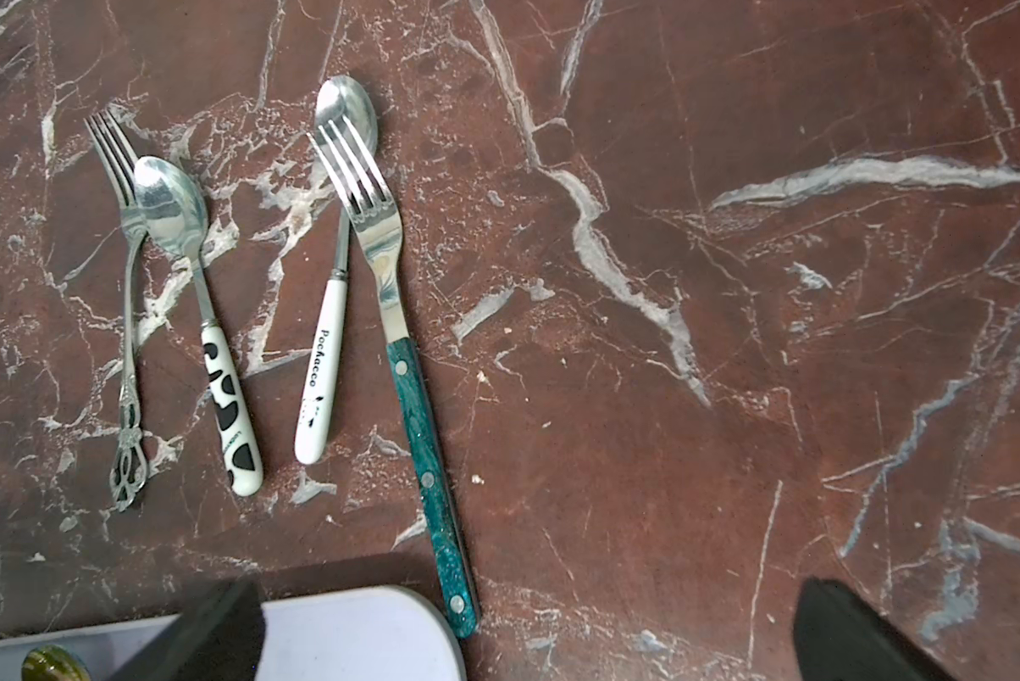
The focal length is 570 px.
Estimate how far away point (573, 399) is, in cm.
23.7
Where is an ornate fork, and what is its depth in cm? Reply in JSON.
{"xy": [126, 480], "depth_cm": 30.0}
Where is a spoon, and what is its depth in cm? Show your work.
Pixel: (166, 191)
Edges: (155, 158), (262, 478)
Size in the image = √((262 - 155)² + (478 - 158)²) = 337 px
True size ≈ 17.1 cm
Distance from the camera = focal length · true size / size in the image = 570 · 17.1 / 337 = 28.9 cm
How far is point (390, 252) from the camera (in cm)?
27.4
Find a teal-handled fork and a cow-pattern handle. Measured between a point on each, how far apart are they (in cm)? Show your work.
Teal-handled fork: pixel (341, 148), depth ≈ 28.2 cm
Cow-pattern handle: pixel (240, 449), depth ≈ 27.0 cm
Offset across the image ≈ 14.2 cm
Depth offset = 28.2 - 27.0 = 1.2 cm
Total distance = √(offset across the image² + depth offset²) = √(14.2² + 1.2²) = 14.3 cm
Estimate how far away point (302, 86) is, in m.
0.315
